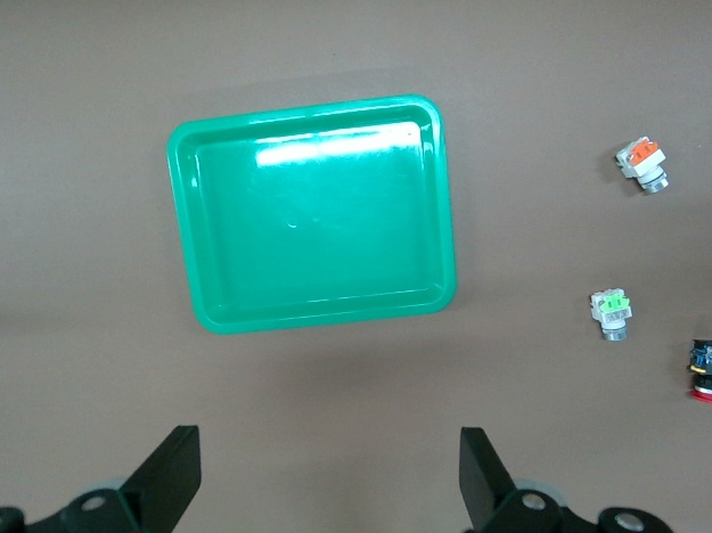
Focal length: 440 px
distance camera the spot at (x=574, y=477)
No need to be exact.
24 in

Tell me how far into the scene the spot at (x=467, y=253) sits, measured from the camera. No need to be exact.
23 in

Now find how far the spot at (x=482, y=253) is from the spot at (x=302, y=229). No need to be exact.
9 in

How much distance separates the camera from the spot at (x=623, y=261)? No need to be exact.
22 in

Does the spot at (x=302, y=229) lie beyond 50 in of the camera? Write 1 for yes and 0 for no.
0

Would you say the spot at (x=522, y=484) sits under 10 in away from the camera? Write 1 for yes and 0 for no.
0

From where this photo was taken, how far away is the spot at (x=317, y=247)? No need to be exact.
23 in

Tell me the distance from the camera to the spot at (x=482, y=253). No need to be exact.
22 in

